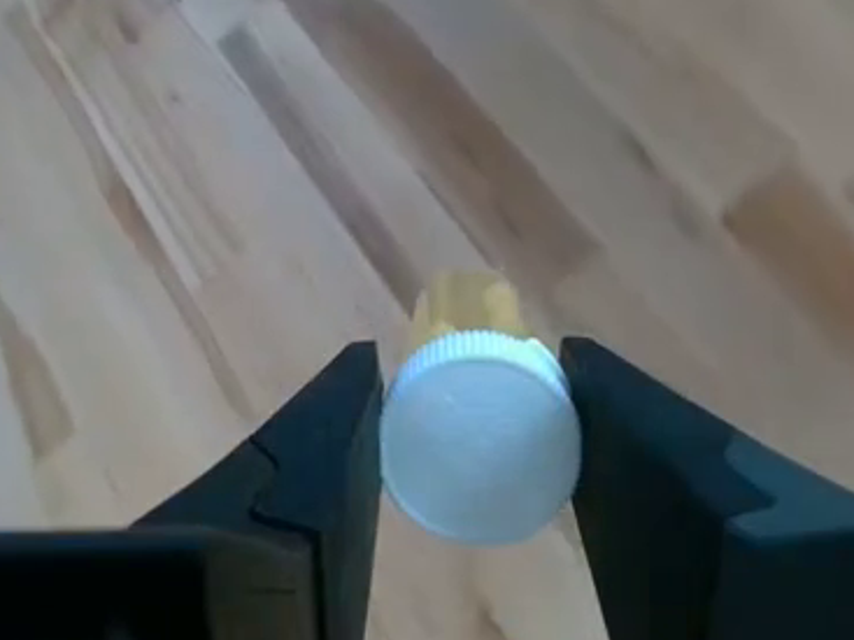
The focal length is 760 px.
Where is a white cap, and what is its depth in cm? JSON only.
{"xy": [478, 429], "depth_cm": 9.0}
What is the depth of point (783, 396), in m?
0.297
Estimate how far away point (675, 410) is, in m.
0.081
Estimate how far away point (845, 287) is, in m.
0.298
